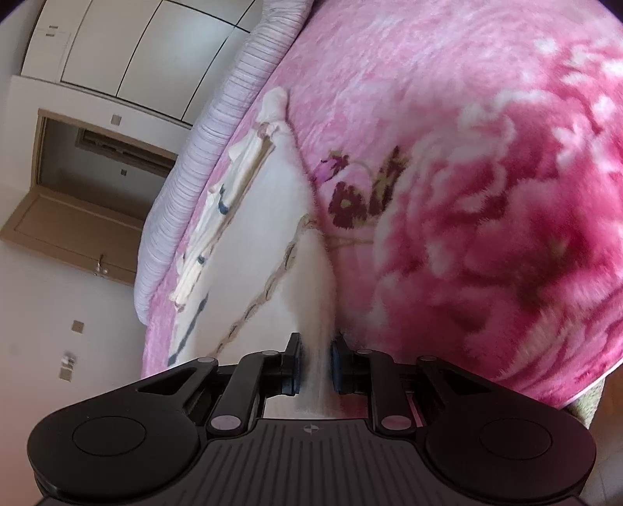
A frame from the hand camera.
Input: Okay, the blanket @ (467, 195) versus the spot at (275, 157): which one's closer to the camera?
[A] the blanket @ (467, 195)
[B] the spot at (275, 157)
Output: [A] the blanket @ (467, 195)
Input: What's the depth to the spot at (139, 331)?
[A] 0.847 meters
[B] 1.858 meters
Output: [B] 1.858 meters
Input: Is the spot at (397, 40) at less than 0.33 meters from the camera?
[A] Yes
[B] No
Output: [A] Yes
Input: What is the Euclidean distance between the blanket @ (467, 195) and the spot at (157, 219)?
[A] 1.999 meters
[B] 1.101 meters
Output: [B] 1.101 meters
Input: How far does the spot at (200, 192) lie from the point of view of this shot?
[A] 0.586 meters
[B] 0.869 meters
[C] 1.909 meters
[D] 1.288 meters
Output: [B] 0.869 meters
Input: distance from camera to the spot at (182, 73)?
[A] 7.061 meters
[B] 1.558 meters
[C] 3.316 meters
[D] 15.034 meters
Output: [B] 1.558 meters
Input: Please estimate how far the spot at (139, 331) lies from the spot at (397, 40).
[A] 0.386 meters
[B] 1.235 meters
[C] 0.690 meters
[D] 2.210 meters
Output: [D] 2.210 meters
